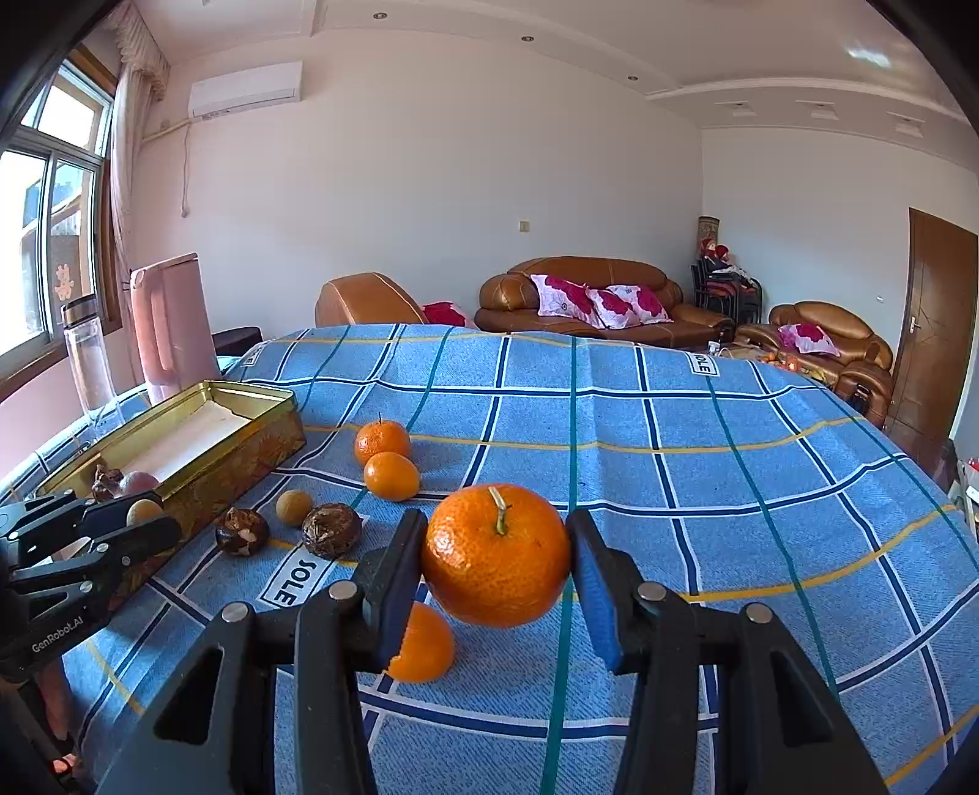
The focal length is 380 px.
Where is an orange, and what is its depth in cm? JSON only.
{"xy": [497, 548], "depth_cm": 9.2}
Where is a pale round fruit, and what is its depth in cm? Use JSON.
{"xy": [294, 506], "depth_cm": 22.7}
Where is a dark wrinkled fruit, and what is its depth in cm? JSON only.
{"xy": [331, 528], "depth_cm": 20.8}
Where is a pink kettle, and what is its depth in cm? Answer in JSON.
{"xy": [178, 357], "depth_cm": 39.2}
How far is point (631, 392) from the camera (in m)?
0.37
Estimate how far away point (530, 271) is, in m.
2.65
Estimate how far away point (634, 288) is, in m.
2.76
